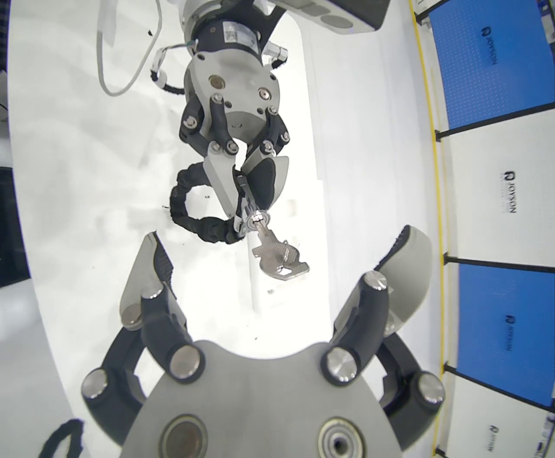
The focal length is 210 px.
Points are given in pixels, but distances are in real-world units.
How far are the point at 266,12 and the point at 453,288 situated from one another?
363.0cm

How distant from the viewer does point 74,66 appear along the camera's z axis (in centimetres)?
31.2

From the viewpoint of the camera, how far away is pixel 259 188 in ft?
0.548

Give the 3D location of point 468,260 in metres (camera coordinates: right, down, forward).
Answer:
(2.487, 0.484, 2.436)

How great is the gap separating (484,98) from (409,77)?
3.161 ft

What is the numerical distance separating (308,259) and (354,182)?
1322 mm

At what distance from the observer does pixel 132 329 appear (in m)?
0.074

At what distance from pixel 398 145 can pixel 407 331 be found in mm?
1905

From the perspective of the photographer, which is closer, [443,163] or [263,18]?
[263,18]

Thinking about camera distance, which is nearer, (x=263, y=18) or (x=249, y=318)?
(x=263, y=18)

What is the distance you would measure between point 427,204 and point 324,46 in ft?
6.554

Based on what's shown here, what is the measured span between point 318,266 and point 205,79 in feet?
1.618

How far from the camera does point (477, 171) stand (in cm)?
233.7

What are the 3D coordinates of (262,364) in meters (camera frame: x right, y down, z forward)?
(-0.003, 0.044, 0.062)

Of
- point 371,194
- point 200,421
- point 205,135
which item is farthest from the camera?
point 371,194

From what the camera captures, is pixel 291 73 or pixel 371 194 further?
pixel 371 194

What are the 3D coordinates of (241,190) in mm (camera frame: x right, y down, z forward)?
(-25, -26, 172)

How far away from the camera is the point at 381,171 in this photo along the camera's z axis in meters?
1.857

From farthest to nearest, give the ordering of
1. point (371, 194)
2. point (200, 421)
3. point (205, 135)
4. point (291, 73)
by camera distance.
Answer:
point (371, 194) > point (291, 73) > point (205, 135) > point (200, 421)

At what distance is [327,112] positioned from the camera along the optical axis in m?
1.520

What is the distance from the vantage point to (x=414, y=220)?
2.158 metres

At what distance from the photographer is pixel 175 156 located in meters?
0.399

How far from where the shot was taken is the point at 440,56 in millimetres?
2437
